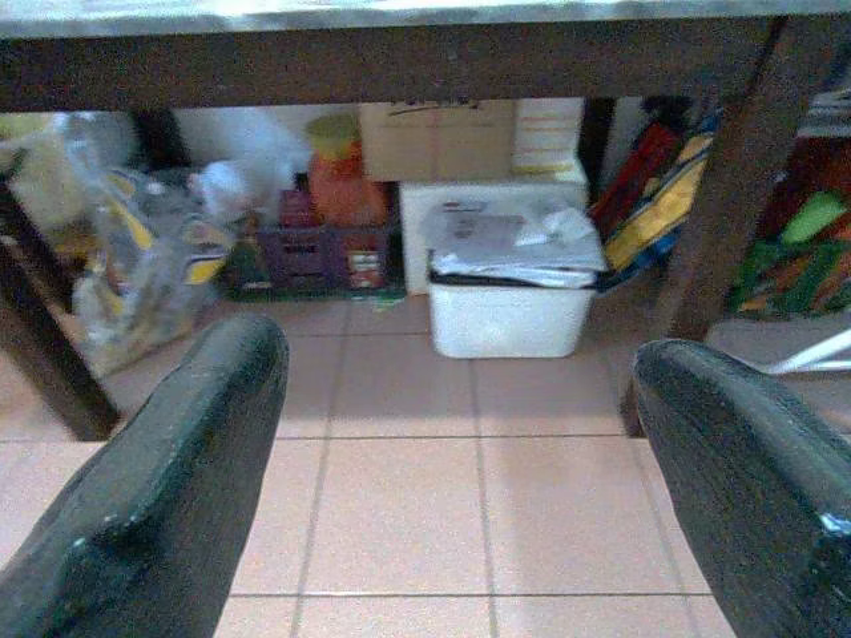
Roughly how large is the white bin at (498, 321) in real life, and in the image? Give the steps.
True span ~ 27.6 cm
Opposite edges: (432, 319), (581, 325)
Apparent span = sqrt((581 - 432)**2 + (325 - 319)**2) = 149 px
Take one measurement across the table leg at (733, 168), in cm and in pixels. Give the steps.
True span ~ 7.3 cm
Opposite edges: (710, 158), (772, 185)
Apparent span = sqrt((772 - 710)**2 + (185 - 158)**2) = 68 px
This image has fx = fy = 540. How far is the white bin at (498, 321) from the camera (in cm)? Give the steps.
Distance = focal length * true span / apparent span = 540 * 27.6 / 149 = 100.0 cm
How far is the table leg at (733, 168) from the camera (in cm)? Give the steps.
Distance = focal length * true span / apparent span = 540 * 7.3 / 68 = 58.0 cm
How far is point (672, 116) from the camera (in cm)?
118.0
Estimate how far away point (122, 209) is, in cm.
96.0
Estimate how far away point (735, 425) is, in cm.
7.2
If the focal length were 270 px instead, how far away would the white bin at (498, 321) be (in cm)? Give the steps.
Distance = focal length * true span / apparent span = 270 * 27.6 / 149 = 50.0 cm
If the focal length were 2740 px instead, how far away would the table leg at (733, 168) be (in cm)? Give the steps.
Distance = focal length * true span / apparent span = 2740 * 7.3 / 68 = 294.1 cm
